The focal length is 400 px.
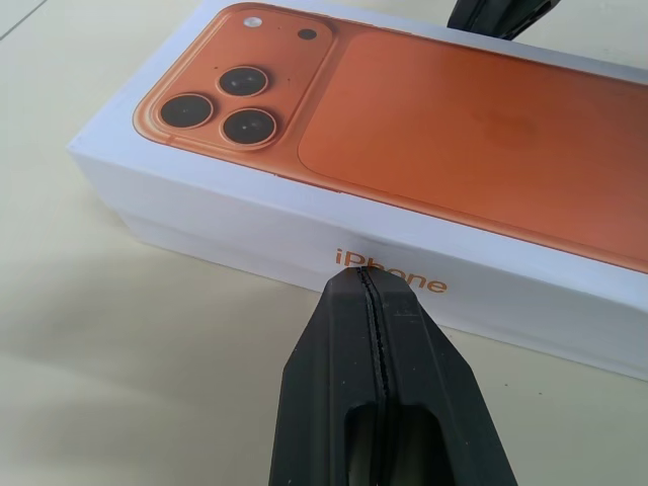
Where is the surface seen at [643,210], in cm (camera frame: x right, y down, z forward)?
(7.7, -0.8, 9.4)

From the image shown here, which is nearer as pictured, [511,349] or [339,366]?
[339,366]

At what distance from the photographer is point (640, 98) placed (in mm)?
117

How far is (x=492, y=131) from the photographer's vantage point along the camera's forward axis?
0.107 metres

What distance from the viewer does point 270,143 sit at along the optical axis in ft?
0.335

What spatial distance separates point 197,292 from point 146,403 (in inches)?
1.41

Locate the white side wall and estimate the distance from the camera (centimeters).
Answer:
(213,238), 11.5 centimeters

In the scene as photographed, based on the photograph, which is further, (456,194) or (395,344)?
(456,194)

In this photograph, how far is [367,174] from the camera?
96 millimetres

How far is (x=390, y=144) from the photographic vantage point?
0.102 meters

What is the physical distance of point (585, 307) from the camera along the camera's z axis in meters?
0.088

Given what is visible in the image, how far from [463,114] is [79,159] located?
0.103m

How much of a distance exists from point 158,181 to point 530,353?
11.3 cm

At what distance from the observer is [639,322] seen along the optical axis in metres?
0.087

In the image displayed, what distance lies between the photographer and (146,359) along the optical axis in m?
0.117

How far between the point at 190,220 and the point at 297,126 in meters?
0.039

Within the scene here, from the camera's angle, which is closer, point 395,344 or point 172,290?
point 395,344

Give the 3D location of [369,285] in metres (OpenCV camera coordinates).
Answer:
(0.009, 0.008, 0.082)
